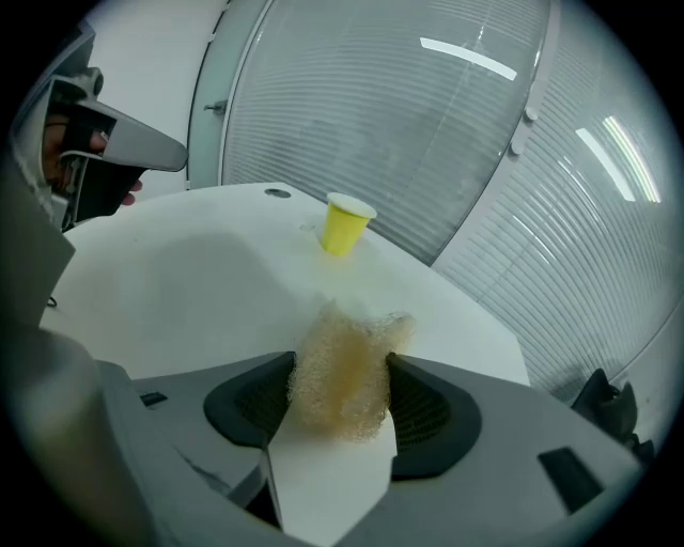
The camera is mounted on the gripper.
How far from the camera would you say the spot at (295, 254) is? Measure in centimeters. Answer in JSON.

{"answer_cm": 21.6}

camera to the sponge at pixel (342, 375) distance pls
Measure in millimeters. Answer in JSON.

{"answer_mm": 83}

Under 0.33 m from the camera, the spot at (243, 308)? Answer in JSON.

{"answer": true}

